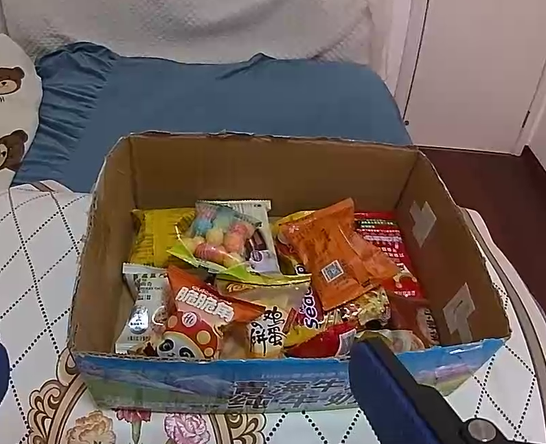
What's the z-distance of point 497,116 from the camera? [centimetres]
180.8cm.
Out of the grey pillow @ 188,5 and the orange packet @ 332,256, which is closer in?
The orange packet.
distance camera point 437,273
[centimetres]
38.1cm.
When you look at this photo, can you tell me which of the two, the open cardboard box @ 442,225 or the orange mushroom-print bag @ 202,318, is positioned farther away from the camera that took it?
The open cardboard box.
With point 129,378 as zero, what's the depth of point 198,38? [centimetres]
110.5cm.
What's the depth to the blue sheet @ 229,95? [centimetres]
123.3cm.
Order point 457,104 and point 1,317 by distance to the camera: which is closest?
Point 1,317.
Work out how far the orange mushroom-print bag @ 202,318 is from the orange packet @ 332,256. [centimetres]
12.8cm.
